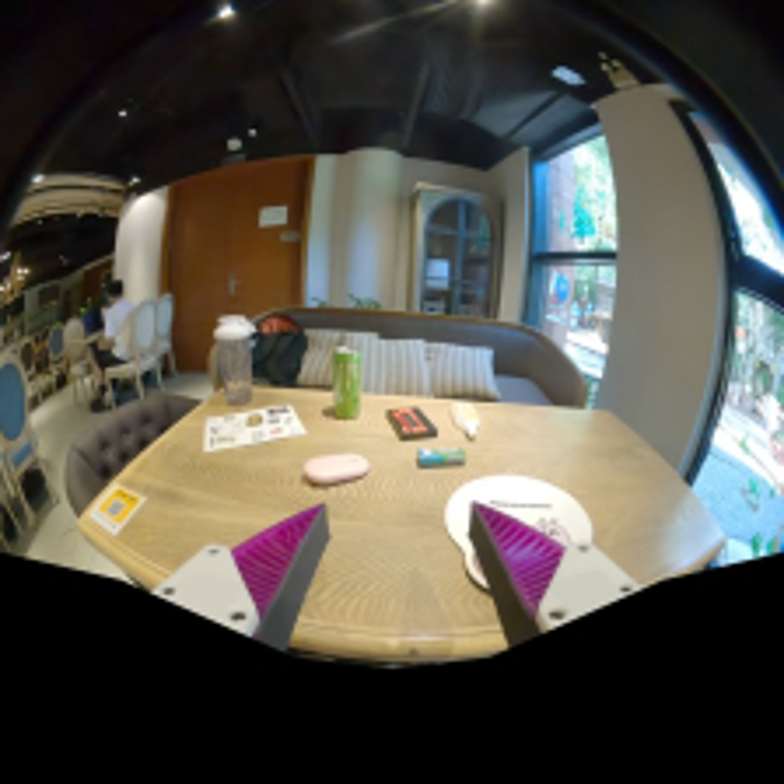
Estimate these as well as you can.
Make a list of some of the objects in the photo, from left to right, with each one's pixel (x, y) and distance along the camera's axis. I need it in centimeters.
1. white chair: [141, 327]; 194.3 cm
2. white chair: [166, 306]; 247.2 cm
3. clear plastic water bottle: [232, 334]; 61.5 cm
4. white printed paper sheet: [264, 425]; 61.1 cm
5. black backpack: [278, 351]; 149.1 cm
6. striped cushion: [316, 372]; 146.9 cm
7. pink oval case: [327, 470]; 45.1 cm
8. green can: [344, 362]; 61.7 cm
9. striped cushion: [386, 365]; 142.9 cm
10. black and red box: [411, 425]; 61.9 cm
11. teal small tube: [428, 456]; 50.7 cm
12. striped cushion: [456, 372]; 140.3 cm
13. white small bottle: [463, 414]; 66.4 cm

